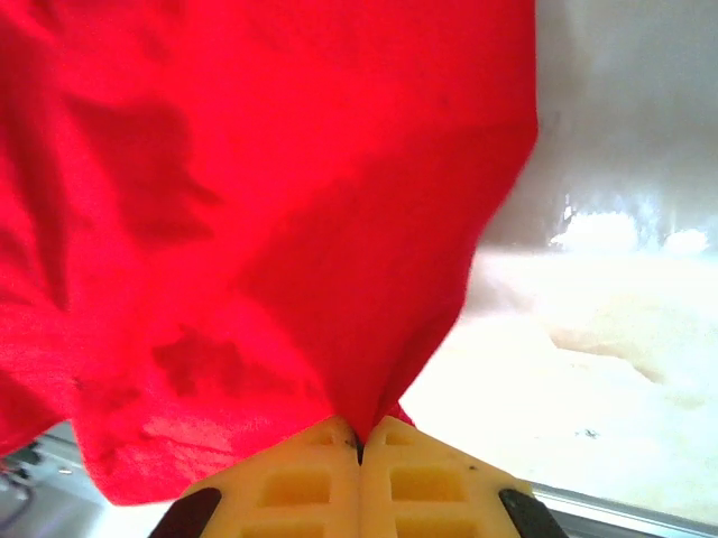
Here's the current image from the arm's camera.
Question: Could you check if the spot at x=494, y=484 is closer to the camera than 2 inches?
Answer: No

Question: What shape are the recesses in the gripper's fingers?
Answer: Roughly rectangular with rounded corners

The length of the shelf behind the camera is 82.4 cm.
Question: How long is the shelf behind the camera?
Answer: The shelf behind the camera is 82.4 cm long.

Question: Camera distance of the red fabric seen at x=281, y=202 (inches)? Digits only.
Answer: 4.9

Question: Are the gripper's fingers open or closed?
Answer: The gripper's fingers are closed together, pinching the cloth.

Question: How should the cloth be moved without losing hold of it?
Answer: Keep a firm pinch on it and lift it slowly so that it doesn't slip or snag.

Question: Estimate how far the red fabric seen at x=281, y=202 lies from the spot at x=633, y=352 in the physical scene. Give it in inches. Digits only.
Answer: 4.1

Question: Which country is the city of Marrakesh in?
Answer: Marrakesh is in Morocco.

